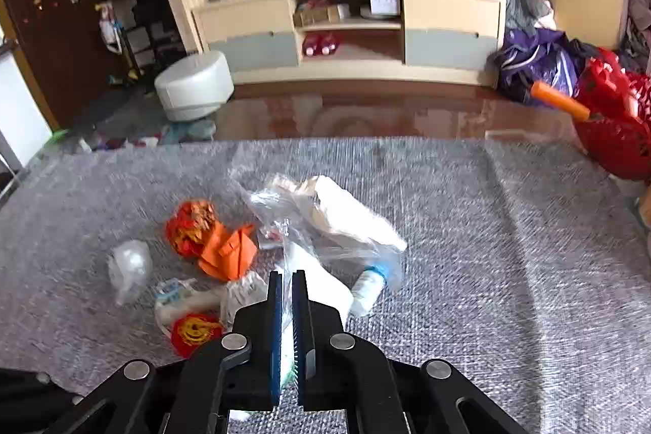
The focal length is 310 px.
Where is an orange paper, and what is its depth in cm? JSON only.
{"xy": [228, 255], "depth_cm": 24.1}
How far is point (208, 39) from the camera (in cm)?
137.7
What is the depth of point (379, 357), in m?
0.071
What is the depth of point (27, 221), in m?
0.385
